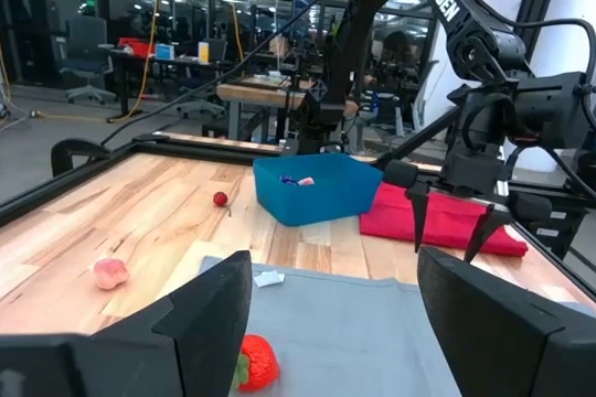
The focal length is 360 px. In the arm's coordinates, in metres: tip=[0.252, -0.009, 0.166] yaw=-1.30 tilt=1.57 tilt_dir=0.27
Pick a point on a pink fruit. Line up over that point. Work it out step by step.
Pink fruit: at (110, 271)
Where the gripper would land: below the picture
Error right in the picture: about -0.178 m
Error up in the picture: about 0.209 m
Picture right, in the arm's axes = (cos(yaw), sin(yaw)) = (cos(-1.30), sin(-1.30)) = (0.267, -0.964)
Picture up, in the arm's axes = (-sin(yaw), cos(yaw)) = (0.964, 0.267)
Move = error right * picture right + error up * picture up = -0.178 * (0.267, -0.964) + 0.209 * (0.964, 0.267) = (0.154, 0.227) m
Goal = tip + move = (0.252, -0.009) + (0.154, 0.227) = (0.406, 0.218) m
Length of the move = sqrt(0.154^2 + 0.227^2) = 0.274 m
Already lined up (within 0.02 m)? 0.274 >= 0.02, so no
